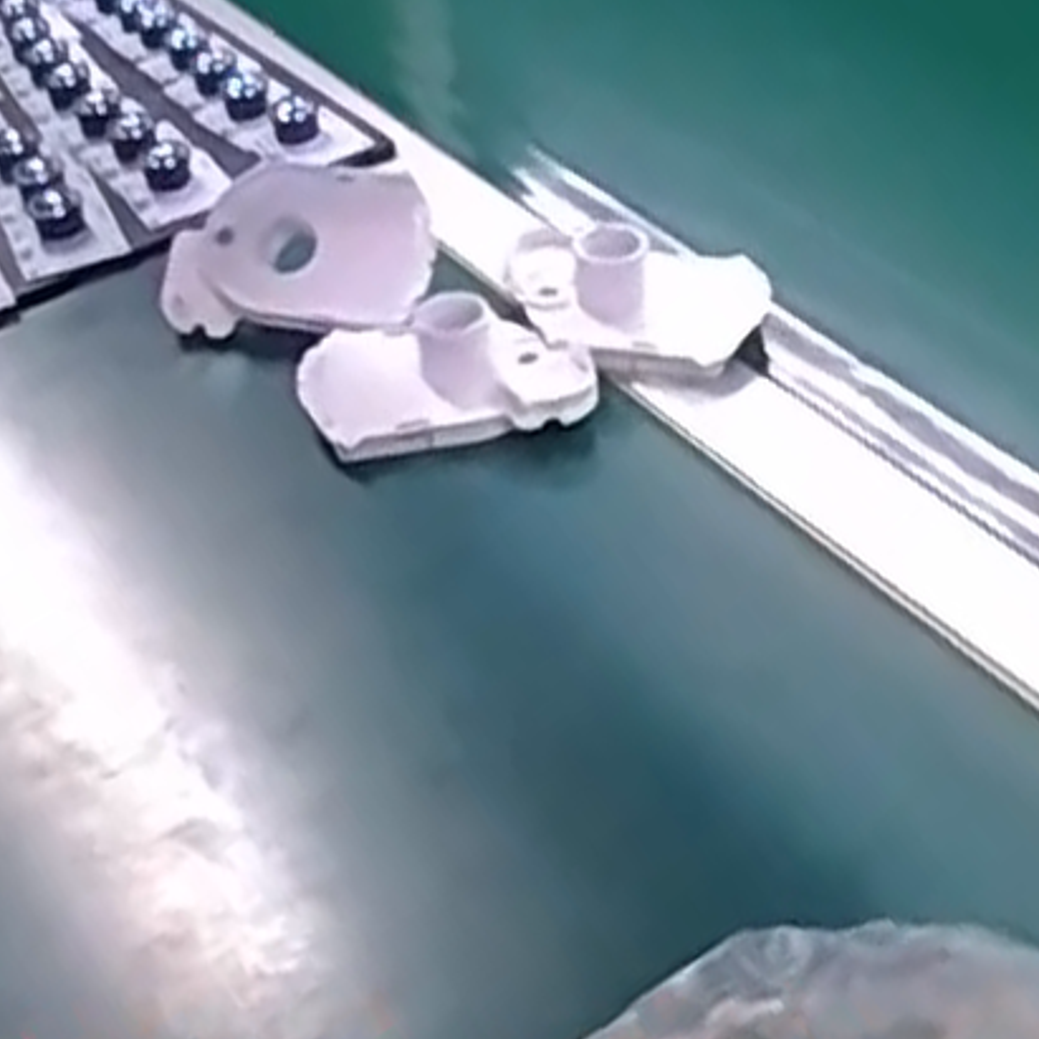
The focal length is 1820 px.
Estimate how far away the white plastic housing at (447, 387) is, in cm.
64.9
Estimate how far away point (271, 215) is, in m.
0.690
